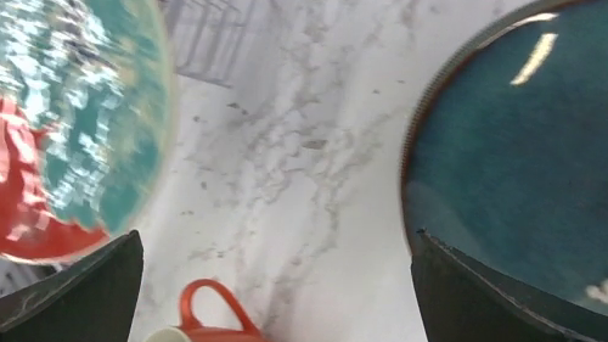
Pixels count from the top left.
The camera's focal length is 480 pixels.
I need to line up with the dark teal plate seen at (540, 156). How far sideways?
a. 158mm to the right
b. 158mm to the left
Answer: a
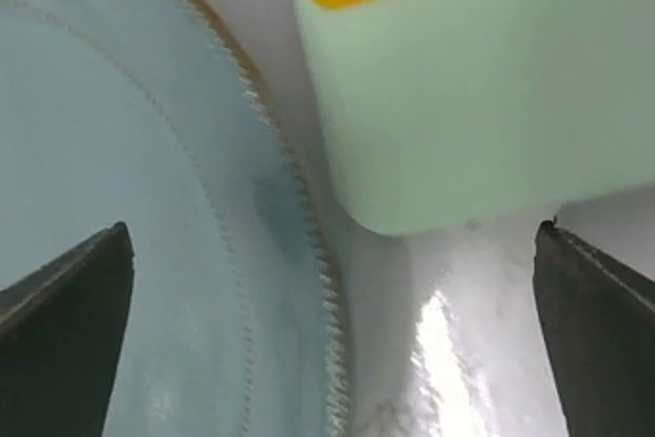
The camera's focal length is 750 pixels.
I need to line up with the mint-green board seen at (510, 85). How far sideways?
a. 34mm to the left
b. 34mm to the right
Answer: b
